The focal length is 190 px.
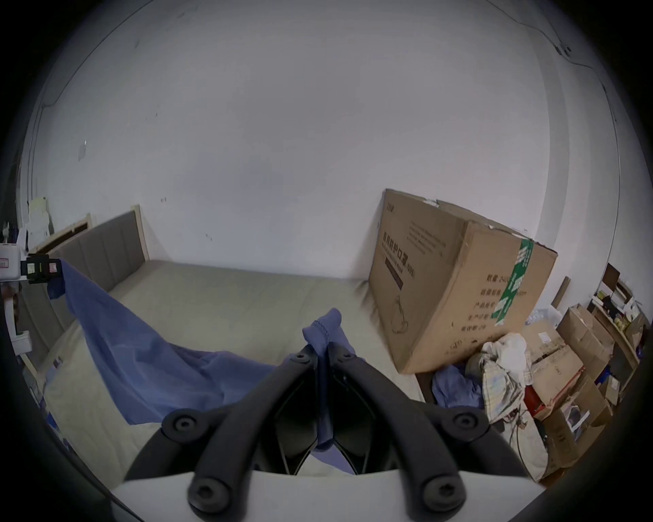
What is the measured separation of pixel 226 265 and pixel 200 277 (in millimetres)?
179

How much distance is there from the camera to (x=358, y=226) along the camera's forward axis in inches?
37.76

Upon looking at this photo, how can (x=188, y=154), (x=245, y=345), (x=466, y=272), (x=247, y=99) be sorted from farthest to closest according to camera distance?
(x=188, y=154) > (x=247, y=99) > (x=245, y=345) > (x=466, y=272)

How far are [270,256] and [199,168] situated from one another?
63.2cm

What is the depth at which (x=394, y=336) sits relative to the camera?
624 mm

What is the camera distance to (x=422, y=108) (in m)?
0.676

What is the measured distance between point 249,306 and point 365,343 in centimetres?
48.4

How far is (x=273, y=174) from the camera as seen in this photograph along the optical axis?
0.841 meters

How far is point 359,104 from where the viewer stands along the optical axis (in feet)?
2.270

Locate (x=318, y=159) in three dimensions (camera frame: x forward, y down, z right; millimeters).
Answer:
(817, -472, -39)

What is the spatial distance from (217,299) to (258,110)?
901 mm

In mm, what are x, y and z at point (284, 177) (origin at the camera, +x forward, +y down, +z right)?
(848, -401, -202)

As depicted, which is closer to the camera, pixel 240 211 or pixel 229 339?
pixel 229 339

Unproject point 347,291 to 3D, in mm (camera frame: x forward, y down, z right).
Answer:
(941, 148, 101)

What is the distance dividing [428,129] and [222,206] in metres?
1.124

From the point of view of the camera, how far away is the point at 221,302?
747mm

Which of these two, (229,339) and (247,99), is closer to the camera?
(229,339)

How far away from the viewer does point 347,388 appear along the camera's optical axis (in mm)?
71

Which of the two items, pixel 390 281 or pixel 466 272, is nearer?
pixel 466 272

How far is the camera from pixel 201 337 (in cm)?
55.7

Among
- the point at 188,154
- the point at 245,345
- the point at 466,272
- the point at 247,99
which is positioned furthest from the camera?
the point at 188,154

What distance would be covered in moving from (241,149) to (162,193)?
1.931ft

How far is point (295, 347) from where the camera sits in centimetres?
59.9
